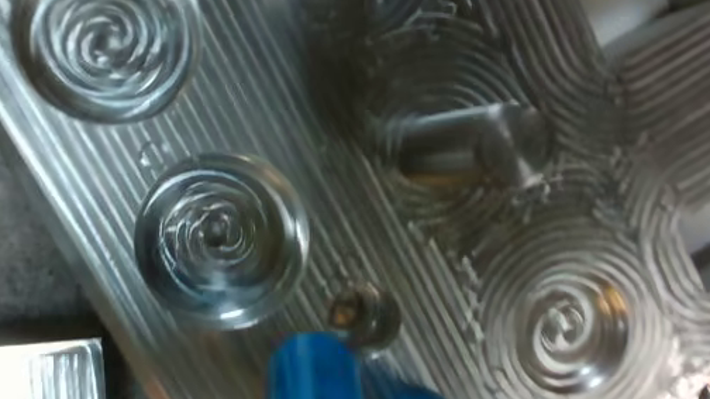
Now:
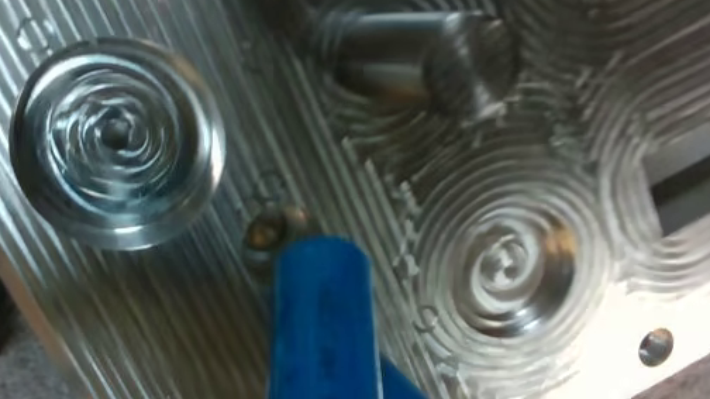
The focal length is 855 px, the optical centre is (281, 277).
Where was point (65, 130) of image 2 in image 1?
[174, 233]
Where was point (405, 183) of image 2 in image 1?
[465, 258]
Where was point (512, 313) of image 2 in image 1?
[576, 372]
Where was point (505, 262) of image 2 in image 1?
[564, 325]
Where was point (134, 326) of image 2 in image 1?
[239, 396]
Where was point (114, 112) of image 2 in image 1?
[214, 215]
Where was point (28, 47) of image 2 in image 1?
[149, 165]
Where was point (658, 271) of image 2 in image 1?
[707, 326]
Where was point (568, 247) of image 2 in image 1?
[620, 308]
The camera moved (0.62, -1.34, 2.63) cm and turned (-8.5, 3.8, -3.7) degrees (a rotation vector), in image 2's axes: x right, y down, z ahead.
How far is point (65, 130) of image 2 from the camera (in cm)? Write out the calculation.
Match in image 1: (174, 233)
Lens distortion: small
Without the rotation = (174, 233) rotated by (8.5, -3.8, 3.7) degrees = (120, 94)
Shift in x = 120 - 65 = 55 px
Pixels from centre = 120 - 281 = -161 px
Depth = (focal length * move right - pixels from centre * move ahead) / shift = (855 * 0.62 - (-161) * 2.63) / 55 = (530.1 - (-423.43)) / 55 = 953.53 / 55 = 17.3 cm
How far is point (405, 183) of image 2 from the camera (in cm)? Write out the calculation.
Match in image 1: (465, 258)
Lens distortion: small
Without the rotation = (465, 258) rotated by (8.5, -3.8, 3.7) degrees = (413, 141)
Shift in y = 141 - 183 = -42 px
Pixels from centre = 141 - 277 = -136 px
Depth = (focal length * move down - pixels from centre * move ahead) / shift = (855 * (-1.34) - (-136) * 2.63) / (-42) = (-1145.7 - (-357.68)) / (-42) = -788.02 / (-42) = 18.8 cm
